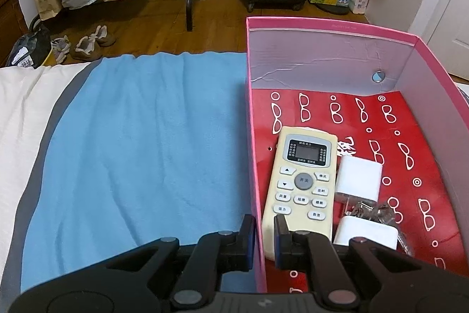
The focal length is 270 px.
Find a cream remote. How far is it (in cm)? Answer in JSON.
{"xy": [304, 173], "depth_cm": 22.1}
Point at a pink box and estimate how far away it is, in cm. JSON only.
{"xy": [292, 53], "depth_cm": 27.5}
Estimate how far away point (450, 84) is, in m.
0.213
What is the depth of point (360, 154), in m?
0.267
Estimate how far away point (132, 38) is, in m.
1.083
